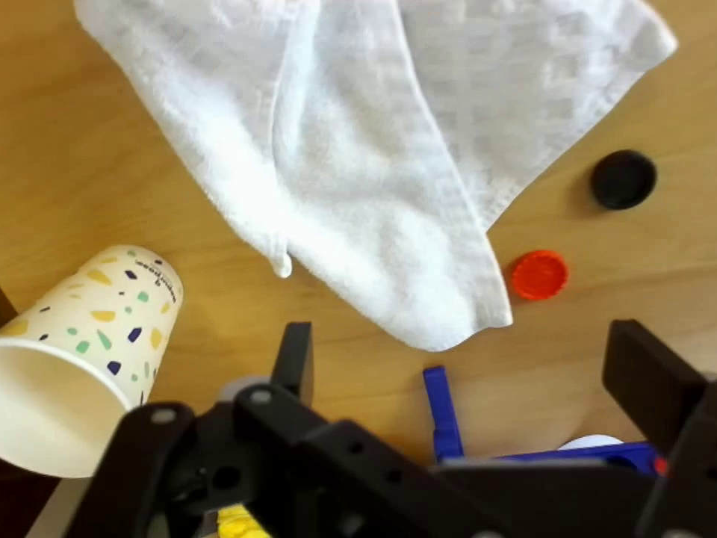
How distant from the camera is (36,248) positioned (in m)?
0.353

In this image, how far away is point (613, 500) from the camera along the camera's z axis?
87mm

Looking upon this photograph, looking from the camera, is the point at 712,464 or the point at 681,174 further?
the point at 681,174

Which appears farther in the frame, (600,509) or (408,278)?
(408,278)

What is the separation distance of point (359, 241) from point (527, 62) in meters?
0.128

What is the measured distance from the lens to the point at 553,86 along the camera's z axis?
0.270 meters

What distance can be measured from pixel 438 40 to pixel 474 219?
95 mm

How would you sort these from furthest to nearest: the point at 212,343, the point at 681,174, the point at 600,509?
the point at 212,343
the point at 681,174
the point at 600,509

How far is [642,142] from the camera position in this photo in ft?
0.942

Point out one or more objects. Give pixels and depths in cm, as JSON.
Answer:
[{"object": "towel", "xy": [340, 172], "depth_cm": 30.1}, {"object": "red disc", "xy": [539, 275], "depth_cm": 33.1}, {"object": "black disc", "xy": [624, 179], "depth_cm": 29.6}]

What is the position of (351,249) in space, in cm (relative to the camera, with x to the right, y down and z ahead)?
(-0.4, -1.2, 31.9)

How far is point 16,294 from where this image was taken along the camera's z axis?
1.225ft

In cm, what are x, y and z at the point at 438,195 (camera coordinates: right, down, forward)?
(4.4, -4.0, 30.1)

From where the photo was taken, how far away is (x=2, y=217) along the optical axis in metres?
0.342

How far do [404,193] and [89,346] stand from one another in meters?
0.177

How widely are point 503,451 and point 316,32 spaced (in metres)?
0.326

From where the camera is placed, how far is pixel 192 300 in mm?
365

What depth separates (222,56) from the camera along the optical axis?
276mm
